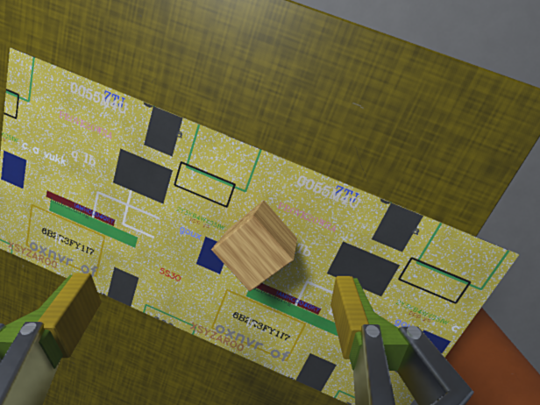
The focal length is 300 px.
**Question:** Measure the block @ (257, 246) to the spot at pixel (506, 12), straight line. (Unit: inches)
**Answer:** My estimate is 36.8 inches.

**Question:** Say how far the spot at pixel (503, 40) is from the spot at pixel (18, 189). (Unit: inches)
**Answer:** Best guess: 41.0 inches.

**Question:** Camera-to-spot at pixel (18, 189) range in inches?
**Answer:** 12.1 inches, roughly.

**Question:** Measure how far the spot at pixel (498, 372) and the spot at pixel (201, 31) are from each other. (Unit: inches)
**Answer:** Somewhere around 16.6 inches.

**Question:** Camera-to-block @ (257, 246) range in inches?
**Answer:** The block @ (257, 246) sits about 9.2 inches away.

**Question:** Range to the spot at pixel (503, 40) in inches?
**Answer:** 30.1 inches from the camera.

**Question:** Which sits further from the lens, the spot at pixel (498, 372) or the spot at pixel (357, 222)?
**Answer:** The spot at pixel (498, 372) is further away.

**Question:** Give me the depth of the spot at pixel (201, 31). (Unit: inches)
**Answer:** Roughly 9.6 inches.

